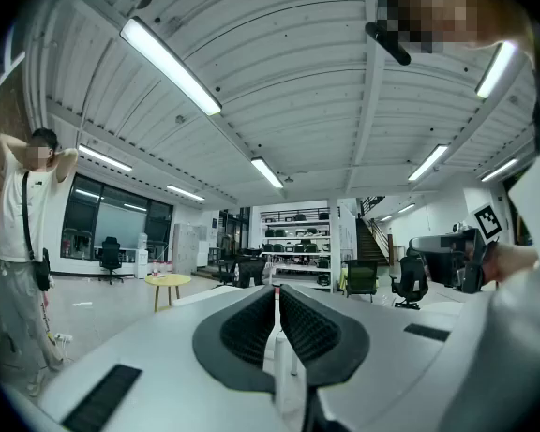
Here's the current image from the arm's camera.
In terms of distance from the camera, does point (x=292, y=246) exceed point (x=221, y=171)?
yes
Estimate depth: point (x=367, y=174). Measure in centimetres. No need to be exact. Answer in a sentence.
Point (x=367, y=174) sits about 308 centimeters away.
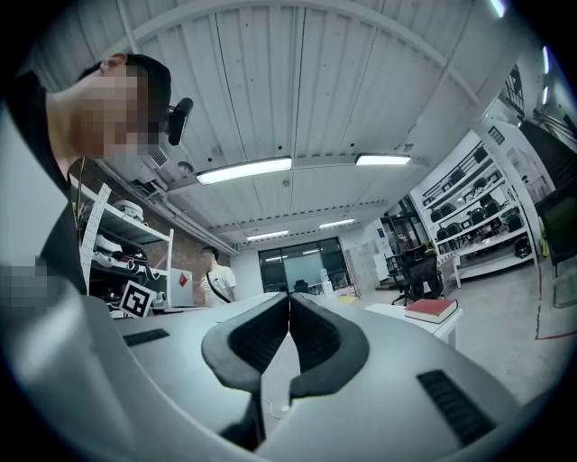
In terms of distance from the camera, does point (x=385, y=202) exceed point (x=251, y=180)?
yes
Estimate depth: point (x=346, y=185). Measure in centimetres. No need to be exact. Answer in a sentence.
Point (x=346, y=185) sits about 304 centimeters away.
